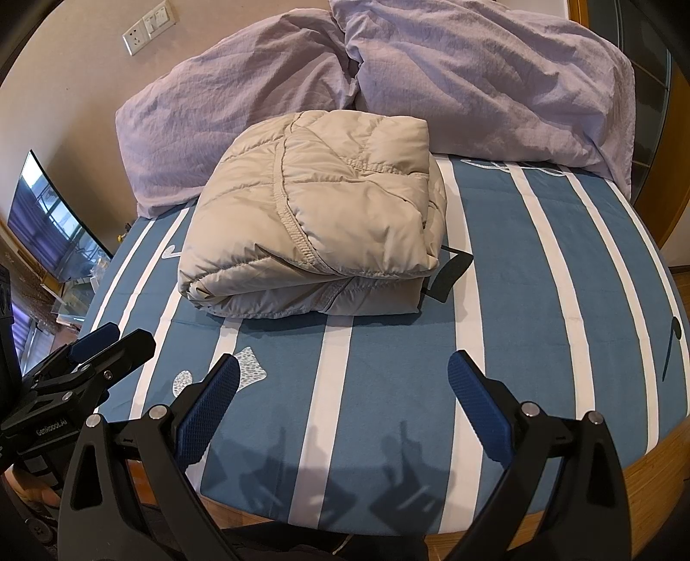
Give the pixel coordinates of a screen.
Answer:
[47,225]

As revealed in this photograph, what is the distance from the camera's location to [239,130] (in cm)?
39.8

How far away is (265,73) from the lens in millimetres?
343

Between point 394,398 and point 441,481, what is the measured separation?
0.091 meters

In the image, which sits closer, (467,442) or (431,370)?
(467,442)

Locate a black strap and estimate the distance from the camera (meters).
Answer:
(451, 271), 0.280 meters

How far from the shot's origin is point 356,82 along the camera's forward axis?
0.371 m

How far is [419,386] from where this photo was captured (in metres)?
0.218

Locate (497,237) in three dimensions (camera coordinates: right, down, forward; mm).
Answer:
(192, -53, 292)

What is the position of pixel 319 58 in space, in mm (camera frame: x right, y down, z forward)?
(-45, -402, 357)

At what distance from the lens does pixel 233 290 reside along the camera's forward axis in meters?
0.227

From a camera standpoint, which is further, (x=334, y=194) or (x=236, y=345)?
(x=236, y=345)

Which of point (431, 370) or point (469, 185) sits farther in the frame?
point (469, 185)

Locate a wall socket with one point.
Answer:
(148, 26)

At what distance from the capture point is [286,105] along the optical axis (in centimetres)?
38.6

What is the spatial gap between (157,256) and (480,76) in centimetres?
65.6

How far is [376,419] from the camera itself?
210 millimetres

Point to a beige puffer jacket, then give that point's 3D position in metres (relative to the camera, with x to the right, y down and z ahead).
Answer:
[314, 220], at (-0.023, -0.047, 0.203)

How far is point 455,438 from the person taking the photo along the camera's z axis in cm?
18.4

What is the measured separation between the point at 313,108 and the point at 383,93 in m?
0.125

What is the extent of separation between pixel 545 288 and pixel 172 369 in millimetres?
465
